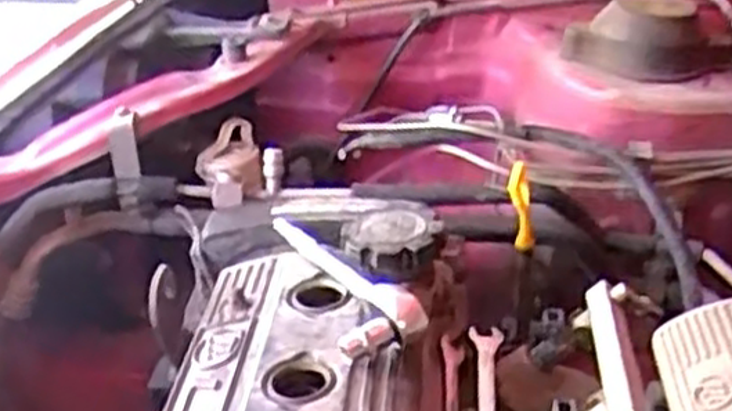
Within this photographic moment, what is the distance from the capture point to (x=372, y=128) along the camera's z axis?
30.54 inches

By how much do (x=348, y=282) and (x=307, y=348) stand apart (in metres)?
0.058

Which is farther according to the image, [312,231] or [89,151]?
[89,151]

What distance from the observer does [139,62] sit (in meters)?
0.805

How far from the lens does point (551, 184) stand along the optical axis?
2.461 feet

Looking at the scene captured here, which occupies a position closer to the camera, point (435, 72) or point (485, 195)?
point (485, 195)

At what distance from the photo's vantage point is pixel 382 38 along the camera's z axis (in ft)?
2.879

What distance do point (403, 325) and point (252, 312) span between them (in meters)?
0.108

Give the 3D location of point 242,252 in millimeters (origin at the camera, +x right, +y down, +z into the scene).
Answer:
(-86, 33, 662)

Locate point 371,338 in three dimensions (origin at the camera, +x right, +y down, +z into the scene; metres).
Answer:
(0.003, 0.073, 0.516)

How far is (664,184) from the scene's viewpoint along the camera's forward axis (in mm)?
724

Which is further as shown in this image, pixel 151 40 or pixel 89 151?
pixel 151 40

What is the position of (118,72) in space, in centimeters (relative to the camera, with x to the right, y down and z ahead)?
(-20.2, -10.8, 77.9)

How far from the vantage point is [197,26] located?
2.691 ft

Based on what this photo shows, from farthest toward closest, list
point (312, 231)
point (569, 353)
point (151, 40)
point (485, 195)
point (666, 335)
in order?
point (151, 40), point (485, 195), point (312, 231), point (569, 353), point (666, 335)

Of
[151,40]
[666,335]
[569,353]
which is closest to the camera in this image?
[666,335]

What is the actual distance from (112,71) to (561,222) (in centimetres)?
38.2

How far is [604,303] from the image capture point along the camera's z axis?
566mm

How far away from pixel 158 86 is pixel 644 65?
0.385 meters

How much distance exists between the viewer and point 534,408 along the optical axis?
22.99 inches

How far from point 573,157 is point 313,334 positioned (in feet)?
0.926

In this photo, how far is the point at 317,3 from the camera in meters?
0.878

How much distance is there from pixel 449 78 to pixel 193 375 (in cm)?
43.7
